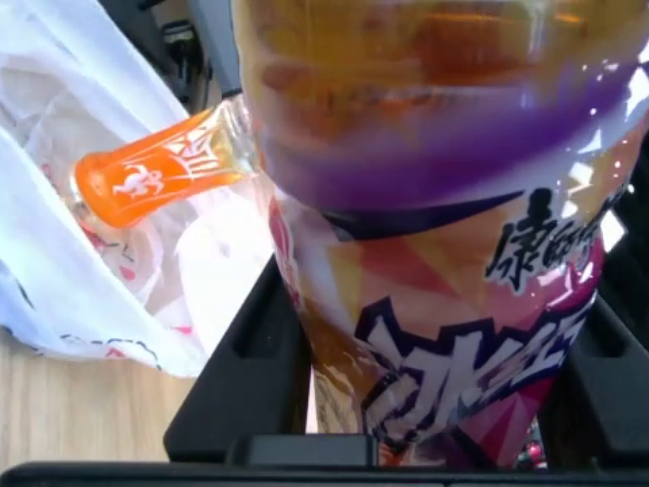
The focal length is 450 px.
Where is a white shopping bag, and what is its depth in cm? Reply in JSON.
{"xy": [61, 95], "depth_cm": 40.5}
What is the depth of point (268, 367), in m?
0.080
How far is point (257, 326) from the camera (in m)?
0.091
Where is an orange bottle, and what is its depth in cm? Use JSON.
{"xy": [192, 157], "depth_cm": 36.8}
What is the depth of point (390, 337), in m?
0.072
